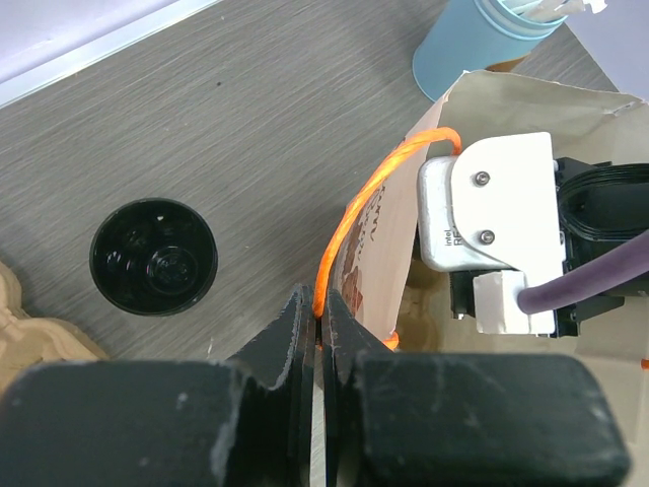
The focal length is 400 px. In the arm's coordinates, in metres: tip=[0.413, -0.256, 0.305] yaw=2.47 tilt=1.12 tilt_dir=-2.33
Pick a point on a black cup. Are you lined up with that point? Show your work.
Black cup: pixel (154, 258)
Where the gripper would land, going straight down: (269, 325)
Gap right in the image: about -0.112 m
Gap up in the image: about 0.060 m
Image right, in the arm's axes = (cos(yaw), sin(yaw)) = (cos(2.47), sin(2.47)) = (-0.783, 0.622)
Image up, in the arm's axes = (-sin(yaw), cos(yaw)) = (-0.622, -0.783)
Move = gap right * image right + gap up * image up = -0.112 * (-0.783, 0.622) + 0.060 * (-0.622, -0.783) = (0.050, -0.117) m
Goal = tip + move = (0.413, -0.256) + (0.050, -0.117) = (0.463, -0.373) m
Distance to move = sqrt(0.050^2 + (-0.117)^2) = 0.127 m
Lined up (within 0.02 m)? 0.127 >= 0.02, so no
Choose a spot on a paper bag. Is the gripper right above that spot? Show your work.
Paper bag: pixel (593, 127)
Where the gripper would land, going straight down: (269, 325)
Gap right in the image: about 0.177 m
Gap up in the image: about 0.109 m
Image right, in the arm's axes = (cos(yaw), sin(yaw)) = (cos(2.47), sin(2.47)) = (-0.783, 0.622)
Image up, in the arm's axes = (-sin(yaw), cos(yaw)) = (-0.622, -0.783)
Move = gap right * image right + gap up * image up = 0.177 * (-0.783, 0.622) + 0.109 * (-0.622, -0.783) = (-0.206, 0.025) m
Goal = tip + move = (0.413, -0.256) + (-0.206, 0.025) = (0.207, -0.231) m
Distance to move = sqrt((-0.206)^2 + 0.025^2) = 0.208 m
Lined up (within 0.02 m)? 0.208 >= 0.02, so no
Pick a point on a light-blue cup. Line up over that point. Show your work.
Light-blue cup: pixel (477, 35)
Where the gripper would land, going straight down: (269, 325)
Gap right in the image: about 0.195 m
Gap up in the image: about 0.288 m
Image right, in the arm's axes = (cos(yaw), sin(yaw)) = (cos(2.47), sin(2.47)) = (-0.783, 0.622)
Image up, in the arm's axes = (-sin(yaw), cos(yaw)) = (-0.622, -0.783)
Move = gap right * image right + gap up * image up = 0.195 * (-0.783, 0.622) + 0.288 * (-0.622, -0.783) = (-0.332, -0.104) m
Goal = tip + move = (0.413, -0.256) + (-0.332, -0.104) = (0.081, -0.360) m
Distance to move = sqrt((-0.332)^2 + (-0.104)^2) = 0.348 m
Lined up already (within 0.02 m)? 0.348 >= 0.02, so no
